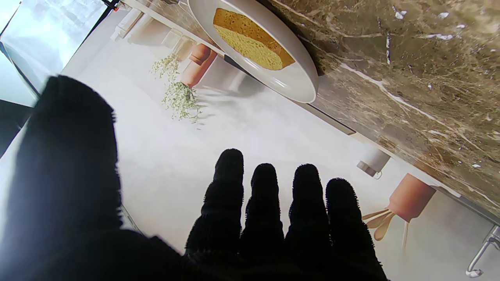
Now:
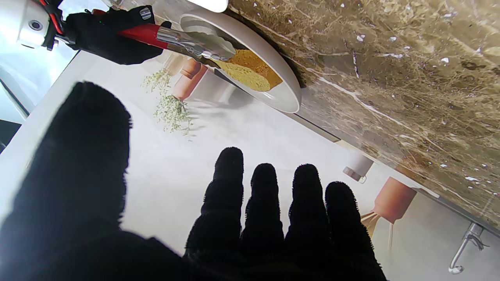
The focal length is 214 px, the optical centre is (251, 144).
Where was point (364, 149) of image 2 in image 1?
[382, 143]
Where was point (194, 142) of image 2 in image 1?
[202, 130]
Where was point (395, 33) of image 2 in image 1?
[447, 7]
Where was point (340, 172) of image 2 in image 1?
[353, 167]
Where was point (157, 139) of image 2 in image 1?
[165, 127]
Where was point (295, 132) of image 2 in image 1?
[308, 123]
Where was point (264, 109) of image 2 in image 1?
[275, 98]
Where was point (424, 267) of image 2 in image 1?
[439, 269]
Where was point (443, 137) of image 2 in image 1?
[484, 135]
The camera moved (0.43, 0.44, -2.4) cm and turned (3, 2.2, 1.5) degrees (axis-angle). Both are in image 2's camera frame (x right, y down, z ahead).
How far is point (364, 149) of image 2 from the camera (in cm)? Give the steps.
Same point in image 1: (382, 143)
Lens distortion: small
Without the rotation = (382, 143) rotated by (-3, -2.2, -1.5) degrees = (371, 151)
Shift in x = 371 - 364 = 7 px, too small to triangulate
Depth: about 48.0 cm
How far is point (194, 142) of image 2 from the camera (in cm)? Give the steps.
Same point in image 1: (202, 130)
Lens distortion: small
Without the rotation = (202, 130) rotated by (-3, -2.2, -1.5) degrees = (193, 143)
Shift in x = 193 - 194 = -1 px, too small to triangulate
Depth: about 74.3 cm
